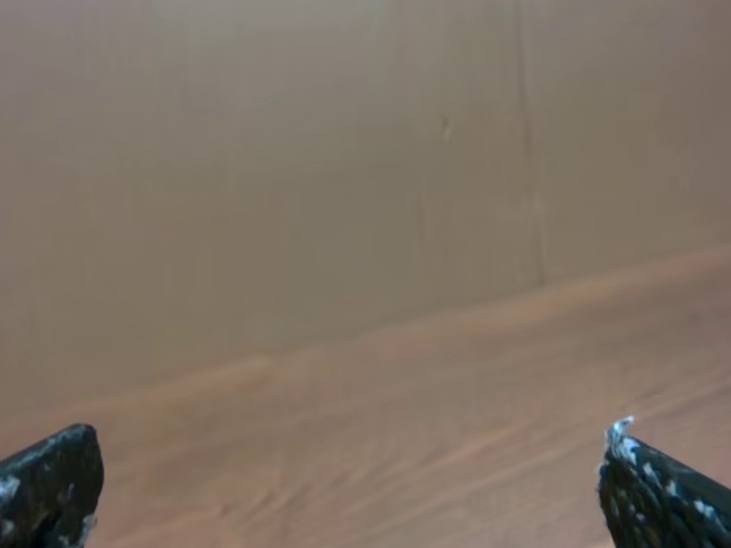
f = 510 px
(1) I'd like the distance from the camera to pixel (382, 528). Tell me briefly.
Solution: The camera is separated from pixel (382, 528) by 350 mm.
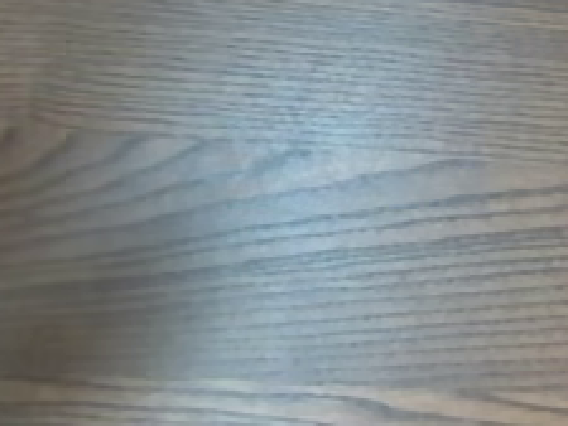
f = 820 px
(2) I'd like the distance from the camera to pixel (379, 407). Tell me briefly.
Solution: The camera is separated from pixel (379, 407) by 426 mm.
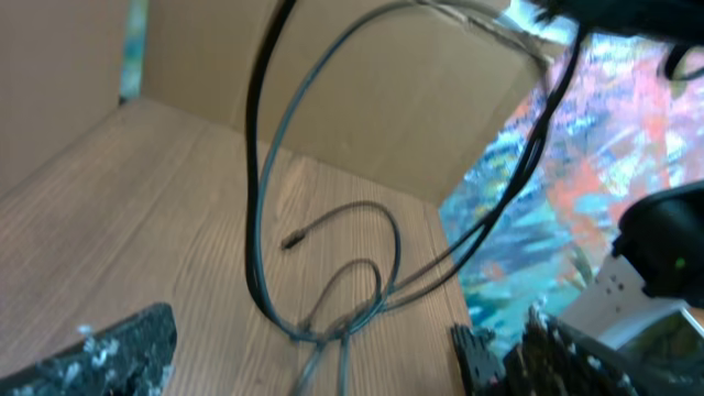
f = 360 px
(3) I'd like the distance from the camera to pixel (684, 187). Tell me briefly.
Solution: The camera is separated from pixel (684, 187) by 328 mm.
